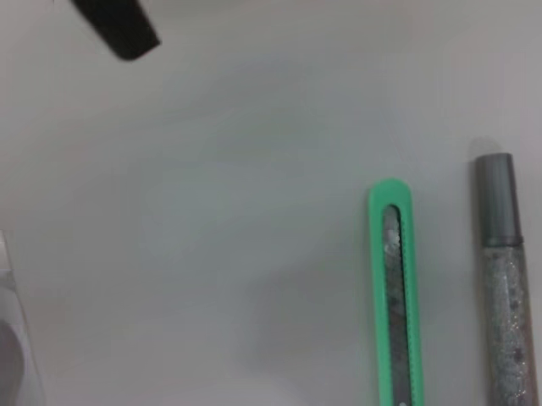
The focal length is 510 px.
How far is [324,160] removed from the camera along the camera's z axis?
0.636ft

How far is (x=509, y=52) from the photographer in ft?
0.637

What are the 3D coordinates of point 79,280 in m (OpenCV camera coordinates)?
(-0.074, 0.029, 0.195)

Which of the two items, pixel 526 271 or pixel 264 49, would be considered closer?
pixel 526 271

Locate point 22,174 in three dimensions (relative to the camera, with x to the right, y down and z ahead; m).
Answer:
(-0.098, -0.011, 0.200)

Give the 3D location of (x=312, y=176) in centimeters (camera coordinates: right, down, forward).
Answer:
(1.4, -1.1, 19.3)

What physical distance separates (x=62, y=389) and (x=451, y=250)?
152mm

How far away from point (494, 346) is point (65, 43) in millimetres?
195

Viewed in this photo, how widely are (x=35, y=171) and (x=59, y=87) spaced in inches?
1.34

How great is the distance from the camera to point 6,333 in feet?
0.637

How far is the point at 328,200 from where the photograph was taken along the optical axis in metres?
0.192

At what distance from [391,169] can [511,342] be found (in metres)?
0.072

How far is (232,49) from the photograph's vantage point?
7.87 inches

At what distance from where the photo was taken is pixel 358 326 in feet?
0.615

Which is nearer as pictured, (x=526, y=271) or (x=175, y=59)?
(x=526, y=271)

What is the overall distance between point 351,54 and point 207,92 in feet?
0.189

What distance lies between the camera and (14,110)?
0.202m

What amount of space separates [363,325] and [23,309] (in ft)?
0.418

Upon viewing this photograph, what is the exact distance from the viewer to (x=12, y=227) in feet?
0.649

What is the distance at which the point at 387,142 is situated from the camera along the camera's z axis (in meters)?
0.193
